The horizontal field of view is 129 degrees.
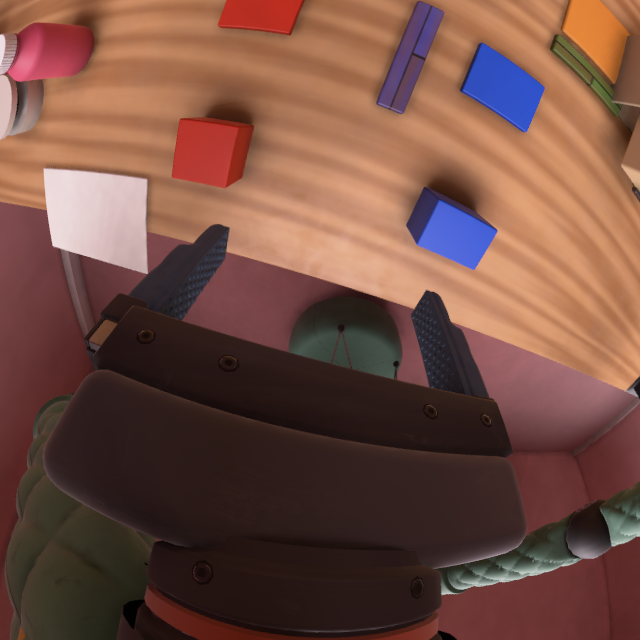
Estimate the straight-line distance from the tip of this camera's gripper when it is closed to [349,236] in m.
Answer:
0.173

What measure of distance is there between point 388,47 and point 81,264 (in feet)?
5.841

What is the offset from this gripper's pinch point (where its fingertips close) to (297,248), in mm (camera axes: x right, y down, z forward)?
(-30, -57, 171)

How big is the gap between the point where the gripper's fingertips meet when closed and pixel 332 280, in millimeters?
196

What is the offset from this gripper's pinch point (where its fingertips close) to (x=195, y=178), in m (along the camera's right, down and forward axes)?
(-0.120, -0.106, 0.075)

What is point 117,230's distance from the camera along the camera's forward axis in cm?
30.6

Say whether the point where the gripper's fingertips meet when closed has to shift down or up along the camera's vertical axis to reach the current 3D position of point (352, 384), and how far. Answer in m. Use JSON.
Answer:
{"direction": "down", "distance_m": 0.041}

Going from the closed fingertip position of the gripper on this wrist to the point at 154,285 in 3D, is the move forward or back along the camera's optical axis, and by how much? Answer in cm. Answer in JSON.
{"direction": "back", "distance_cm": 6.4}

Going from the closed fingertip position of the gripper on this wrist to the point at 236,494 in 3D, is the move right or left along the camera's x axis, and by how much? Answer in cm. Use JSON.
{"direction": "left", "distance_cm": 1.7}

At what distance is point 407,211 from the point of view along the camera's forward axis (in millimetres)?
282

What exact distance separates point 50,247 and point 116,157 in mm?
1382

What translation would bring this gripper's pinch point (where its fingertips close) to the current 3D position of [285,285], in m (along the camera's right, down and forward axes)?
(-0.156, -0.126, 1.091)

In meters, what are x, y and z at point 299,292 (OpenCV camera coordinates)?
(-0.091, -0.122, 1.260)

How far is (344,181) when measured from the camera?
0.881 feet

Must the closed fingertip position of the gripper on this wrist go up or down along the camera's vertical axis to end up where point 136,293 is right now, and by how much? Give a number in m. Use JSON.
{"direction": "down", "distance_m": 0.017}

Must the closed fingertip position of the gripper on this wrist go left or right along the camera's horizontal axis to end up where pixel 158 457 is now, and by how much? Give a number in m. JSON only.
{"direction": "left", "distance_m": 0.031}

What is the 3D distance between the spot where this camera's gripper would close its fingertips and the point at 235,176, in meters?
0.171

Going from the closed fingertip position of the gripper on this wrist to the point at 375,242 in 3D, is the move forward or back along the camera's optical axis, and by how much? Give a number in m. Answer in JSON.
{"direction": "forward", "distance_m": 0.159}

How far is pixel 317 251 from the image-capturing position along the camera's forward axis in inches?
12.68

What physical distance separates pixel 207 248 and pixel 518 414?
2.499 meters
